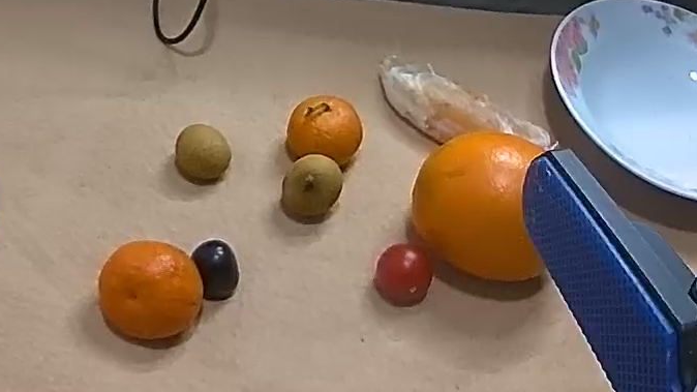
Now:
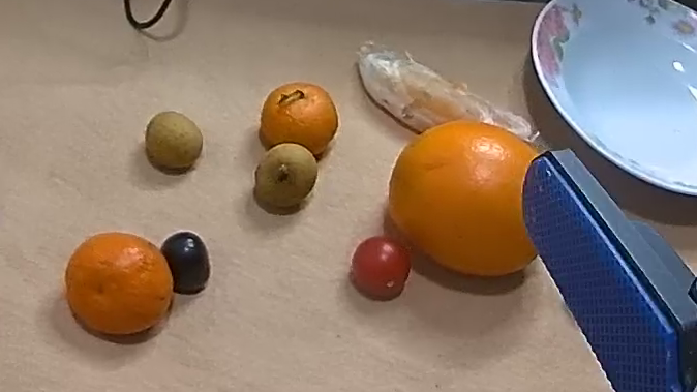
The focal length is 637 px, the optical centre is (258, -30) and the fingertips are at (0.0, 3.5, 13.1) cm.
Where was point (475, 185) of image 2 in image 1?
[494, 193]
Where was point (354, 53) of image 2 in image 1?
[377, 66]
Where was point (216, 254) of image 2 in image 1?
[244, 261]
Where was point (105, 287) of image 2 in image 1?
[138, 292]
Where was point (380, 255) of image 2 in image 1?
[403, 262]
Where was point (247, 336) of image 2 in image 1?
[271, 339]
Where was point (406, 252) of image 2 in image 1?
[428, 259]
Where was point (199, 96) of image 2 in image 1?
[226, 109]
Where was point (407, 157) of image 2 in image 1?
[430, 167]
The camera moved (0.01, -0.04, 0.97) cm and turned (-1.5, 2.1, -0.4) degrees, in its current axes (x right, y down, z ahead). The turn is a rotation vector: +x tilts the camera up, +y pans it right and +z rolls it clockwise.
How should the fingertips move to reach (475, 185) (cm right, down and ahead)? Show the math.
Match in image 1: (494, 193)
Lens distortion: too large to triangulate
Depth by eye ≈ 22.9 cm
Right of the camera ≈ 8.5 cm
Down from the camera ≈ 8.4 cm
From the fingertips = (right, down, depth) - fingertips = (8.5, 8.4, 22.9) - (0.0, 3.5, 13.1) = (8.5, 4.9, 9.8) cm
Between the fingers? no
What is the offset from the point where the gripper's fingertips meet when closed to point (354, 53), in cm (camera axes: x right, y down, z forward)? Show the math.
Match in image 1: (377, 66)
Lens distortion: small
Without the rotation = (377, 66) rotated by (1.5, -2.1, 0.4) degrees = (352, 49)
Disparity in y = 49 - 53 = -4 px, too small to triangulate
Depth by eye ≈ 36.3 cm
Right of the camera = (x - centre x) · depth / focal length = (354 - 258) · 36.3 / 637 = 5.5 cm
Down from the camera = (y - centre y) · depth / focal length = (53 - (-30)) · 36.3 / 637 = 4.7 cm
From the fingertips = (right, down, depth) - fingertips = (5.5, 4.7, 36.3) - (0.0, 3.5, 13.1) = (5.5, 1.2, 23.2) cm
Between the fingers? no
